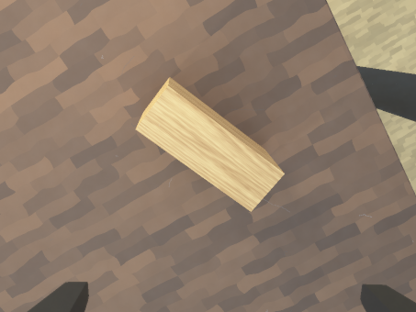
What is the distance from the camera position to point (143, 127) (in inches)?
11.65

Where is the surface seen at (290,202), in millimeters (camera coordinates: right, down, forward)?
(92, 52, 412)

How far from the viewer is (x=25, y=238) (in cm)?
39.8

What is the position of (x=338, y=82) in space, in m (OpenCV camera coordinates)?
(0.133, -0.075, 0.373)

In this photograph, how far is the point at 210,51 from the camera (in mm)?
352

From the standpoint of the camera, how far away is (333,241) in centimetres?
43.2

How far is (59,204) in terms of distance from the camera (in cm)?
38.9

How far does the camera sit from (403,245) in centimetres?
44.1

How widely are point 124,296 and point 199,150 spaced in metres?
0.235

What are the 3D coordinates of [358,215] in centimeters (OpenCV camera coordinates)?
(17.1, 6.7, 42.4)

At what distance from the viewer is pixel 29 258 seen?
0.407 m

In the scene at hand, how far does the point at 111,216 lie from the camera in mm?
399

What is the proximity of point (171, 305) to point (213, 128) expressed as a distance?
25.3 cm

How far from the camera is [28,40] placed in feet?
1.093
